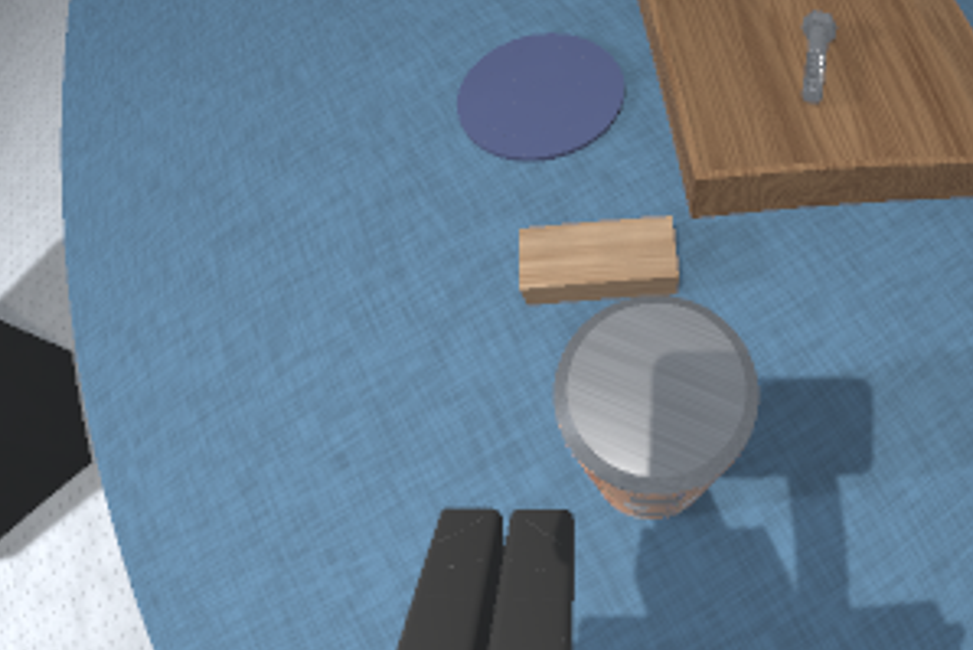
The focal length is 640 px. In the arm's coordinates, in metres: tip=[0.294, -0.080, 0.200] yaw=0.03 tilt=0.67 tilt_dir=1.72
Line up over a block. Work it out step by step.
Block: at (599, 259)
Going straight down, the gripper lands at: (602, 548)
Gap right in the picture ≈ 0.000 m
Gap up in the picture ≈ 0.129 m
Picture right, in the arm's axes = (cos(yaw), sin(yaw)) = (cos(0.03), sin(0.03)) = (1.000, 0.030)
Picture up, in the arm's axes = (-sin(yaw), cos(yaw)) = (-0.030, 1.000)
Move = gap right * picture right + gap up * picture up = 0.000 * (1.000, 0.030) + 0.129 * (-0.030, 1.000) = (-0.004, 0.129) m
Target = tip + move = (0.294, -0.080) + (-0.004, 0.129) = (0.290, 0.049) m
Distance to move = sqrt((-0.004)^2 + 0.129^2) = 0.129 m
Lined up before the move (within 0.02 m)? 0.129 >= 0.02, so no
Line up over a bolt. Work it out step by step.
Bolt: at (817, 37)
Going straight down, the gripper lands at: (602, 548)
Gap right in the picture ≈ 0.130 m
Gap up in the picture ≈ 0.279 m
Picture right, in the arm's axes = (cos(yaw), sin(yaw)) = (cos(0.03), sin(0.03)) = (1.000, 0.030)
Picture up, in the arm's axes = (-sin(yaw), cos(yaw)) = (-0.030, 1.000)
Move = gap right * picture right + gap up * picture up = 0.130 * (1.000, 0.030) + 0.279 * (-0.030, 1.000) = (0.122, 0.283) m
Target = tip + move = (0.294, -0.080) + (0.122, 0.283) = (0.416, 0.203) m
Distance to move = sqrt(0.122^2 + 0.283^2) = 0.308 m
Lined up before the move (within 0.02 m)? 0.308 >= 0.02, so no
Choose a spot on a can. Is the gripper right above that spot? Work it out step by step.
Can: at (654, 403)
Going straight down, the gripper lands at: (602, 548)
Gap right in the picture ≈ 0.021 m
Gap up in the picture ≈ 0.034 m
Picture right, in the arm's axes = (cos(yaw), sin(yaw)) = (cos(0.03), sin(0.03)) = (1.000, 0.030)
Picture up, in the arm's axes = (-sin(yaw), cos(yaw)) = (-0.030, 1.000)
Move = gap right * picture right + gap up * picture up = 0.021 * (1.000, 0.030) + 0.034 * (-0.030, 1.000) = (0.020, 0.035) m
Target = tip + move = (0.294, -0.080) + (0.020, 0.035) = (0.314, -0.045) m
Distance to move = sqrt(0.020^2 + 0.035^2) = 0.040 m
Lined up (within 0.02 m)? 0.040 >= 0.02, so no
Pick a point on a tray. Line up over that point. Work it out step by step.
Tray: at (873, 76)
Going straight down, the gripper lands at: (602, 548)
Gap right in the picture ≈ 0.166 m
Gap up in the picture ≈ 0.264 m
Picture right, in the arm's axes = (cos(yaw), sin(yaw)) = (cos(0.03), sin(0.03)) = (1.000, 0.030)
Picture up, in the arm's axes = (-sin(yaw), cos(yaw)) = (-0.030, 1.000)
Move = gap right * picture right + gap up * picture up = 0.166 * (1.000, 0.030) + 0.264 * (-0.030, 1.000) = (0.158, 0.269) m
Target = tip + move = (0.294, -0.080) + (0.158, 0.269) = (0.452, 0.189) m
Distance to move = sqrt(0.158^2 + 0.269^2) = 0.312 m
Lined up before the move (within 0.02 m)? 0.312 >= 0.02, so no
